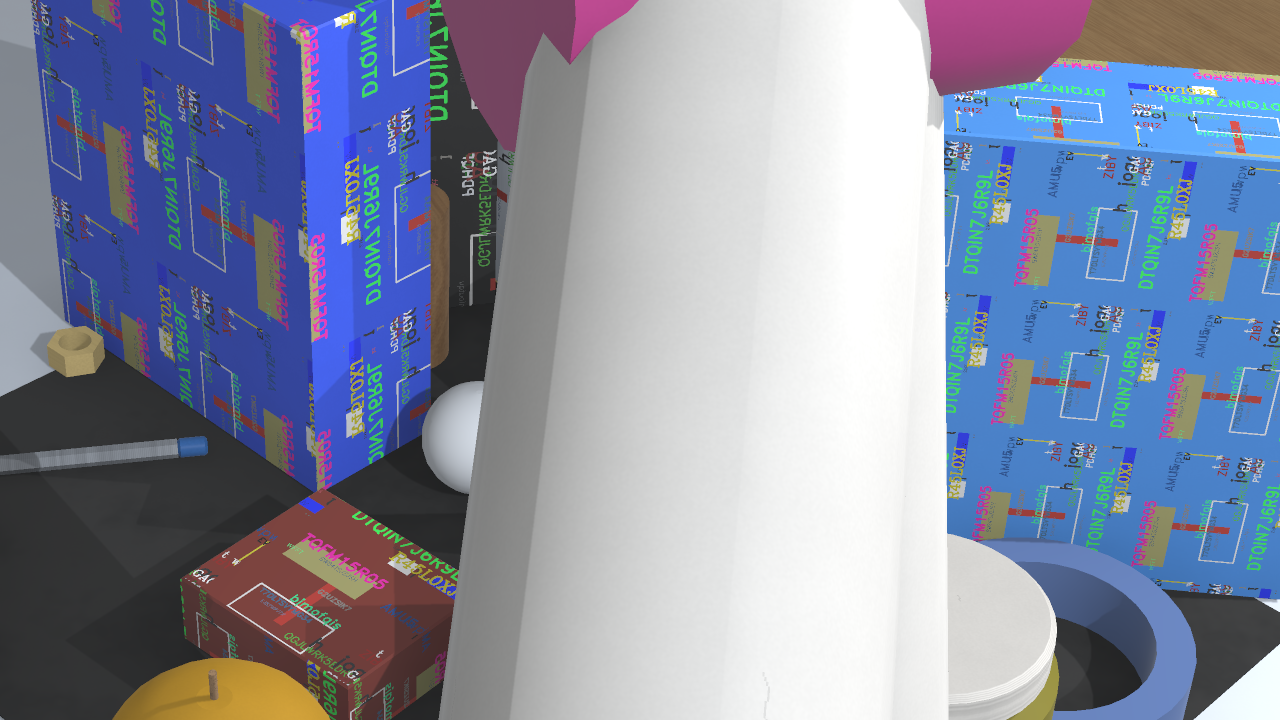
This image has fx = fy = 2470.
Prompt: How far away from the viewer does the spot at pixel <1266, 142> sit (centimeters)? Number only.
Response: 80.9

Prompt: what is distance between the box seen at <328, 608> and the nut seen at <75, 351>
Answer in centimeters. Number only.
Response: 20.5

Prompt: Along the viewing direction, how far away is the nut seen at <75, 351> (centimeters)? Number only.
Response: 98.0

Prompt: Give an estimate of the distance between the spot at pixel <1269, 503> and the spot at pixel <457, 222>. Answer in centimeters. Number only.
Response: 34.3

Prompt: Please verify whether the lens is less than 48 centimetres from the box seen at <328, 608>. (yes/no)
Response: No.

